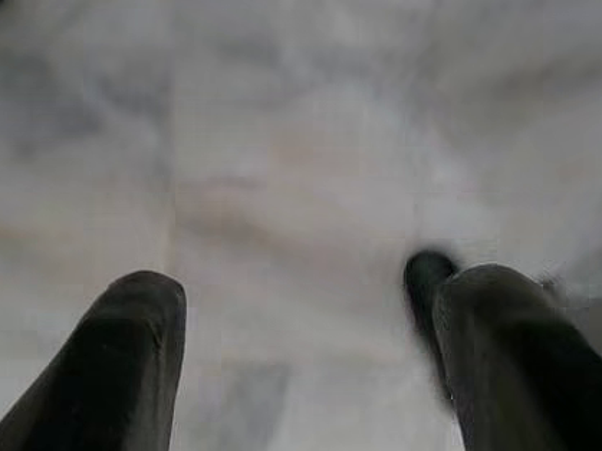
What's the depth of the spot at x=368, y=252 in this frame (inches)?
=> roughly 25.7in
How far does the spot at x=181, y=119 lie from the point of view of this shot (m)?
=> roughly 0.666m
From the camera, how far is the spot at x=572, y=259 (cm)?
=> roughly 64.4cm
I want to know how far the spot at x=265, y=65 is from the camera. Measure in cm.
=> roughly 66.1cm
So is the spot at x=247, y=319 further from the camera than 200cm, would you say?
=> no
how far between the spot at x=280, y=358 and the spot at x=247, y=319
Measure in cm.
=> roughly 5.8cm
